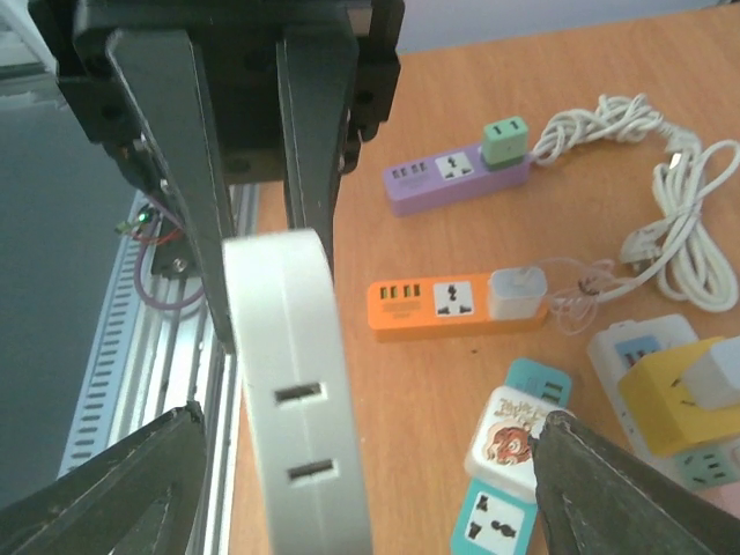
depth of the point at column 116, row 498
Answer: That's 2.5 inches.
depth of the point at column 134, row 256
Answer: That's 20.5 inches.
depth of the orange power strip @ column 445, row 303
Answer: That's 16.2 inches.
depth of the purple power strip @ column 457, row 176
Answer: That's 19.2 inches.
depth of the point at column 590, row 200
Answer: That's 19.1 inches.
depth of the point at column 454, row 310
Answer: That's 16.0 inches.
